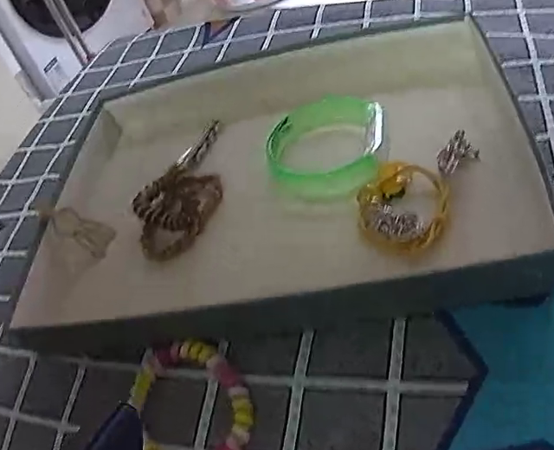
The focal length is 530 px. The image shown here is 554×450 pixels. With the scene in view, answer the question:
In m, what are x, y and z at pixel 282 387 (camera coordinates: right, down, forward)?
(0.001, 0.073, 0.234)

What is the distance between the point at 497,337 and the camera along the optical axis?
215 mm

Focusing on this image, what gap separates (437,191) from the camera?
0.901ft

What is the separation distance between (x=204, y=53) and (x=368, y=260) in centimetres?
30.0

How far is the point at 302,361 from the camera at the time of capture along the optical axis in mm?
239

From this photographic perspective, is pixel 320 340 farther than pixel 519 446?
Yes

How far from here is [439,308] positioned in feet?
0.75

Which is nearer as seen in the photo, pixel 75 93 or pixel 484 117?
pixel 484 117

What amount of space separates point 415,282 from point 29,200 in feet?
1.09

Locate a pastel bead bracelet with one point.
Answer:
(197,412)

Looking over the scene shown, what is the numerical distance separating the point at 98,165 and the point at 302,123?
0.16 meters

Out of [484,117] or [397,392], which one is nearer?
[397,392]

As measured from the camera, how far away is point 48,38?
4.852ft

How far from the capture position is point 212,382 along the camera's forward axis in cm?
24.7

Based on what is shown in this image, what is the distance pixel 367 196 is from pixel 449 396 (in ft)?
0.38

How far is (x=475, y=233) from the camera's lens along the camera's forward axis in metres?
0.25

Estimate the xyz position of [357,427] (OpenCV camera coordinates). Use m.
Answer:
(0.032, 0.085, 0.210)

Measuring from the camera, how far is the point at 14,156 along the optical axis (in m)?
0.47
